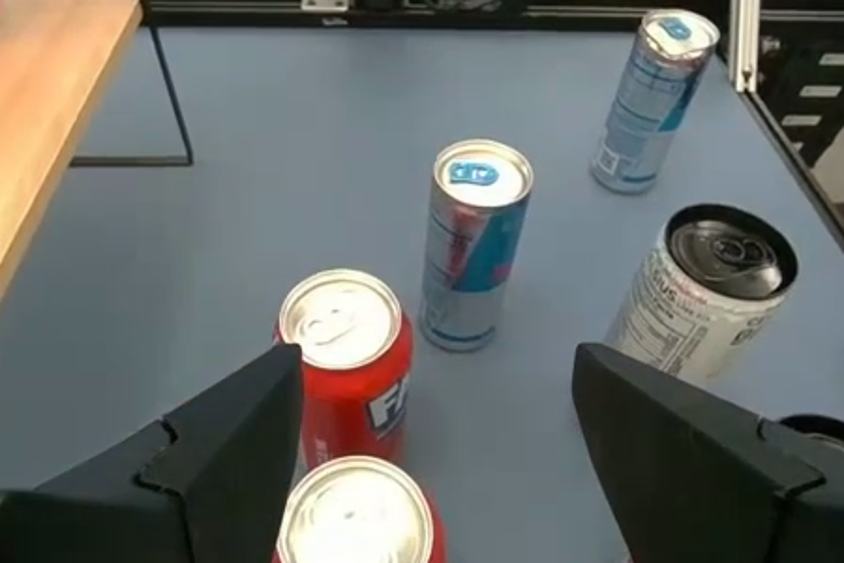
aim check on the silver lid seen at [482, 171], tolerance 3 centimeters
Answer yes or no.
no
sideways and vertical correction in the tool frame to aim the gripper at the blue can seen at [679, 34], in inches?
Go 7.7 inches to the right and 2.4 inches up.
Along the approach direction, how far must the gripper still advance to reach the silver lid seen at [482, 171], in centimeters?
Something like 21.5 centimeters.
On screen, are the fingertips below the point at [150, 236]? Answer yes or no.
Yes.
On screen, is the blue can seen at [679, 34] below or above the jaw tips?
In the image, the blue can seen at [679, 34] is above the jaw tips.
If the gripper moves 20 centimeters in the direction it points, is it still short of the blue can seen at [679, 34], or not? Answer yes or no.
yes
